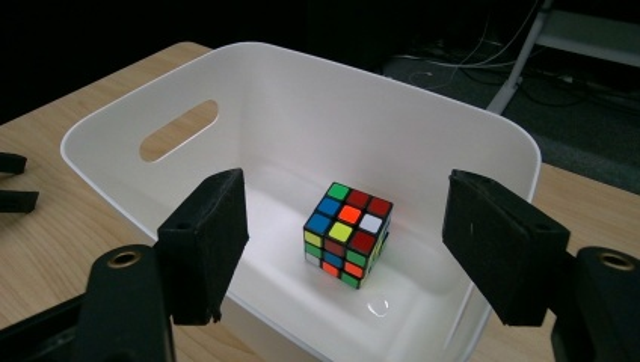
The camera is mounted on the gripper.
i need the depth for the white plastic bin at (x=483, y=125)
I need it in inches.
8.5 in.
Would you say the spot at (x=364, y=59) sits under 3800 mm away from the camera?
Yep.
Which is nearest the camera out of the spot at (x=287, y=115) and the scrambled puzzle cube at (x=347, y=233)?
The scrambled puzzle cube at (x=347, y=233).
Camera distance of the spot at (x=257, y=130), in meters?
0.343 m.
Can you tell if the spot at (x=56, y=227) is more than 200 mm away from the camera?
Yep.
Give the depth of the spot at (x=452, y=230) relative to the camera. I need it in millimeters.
99 mm.
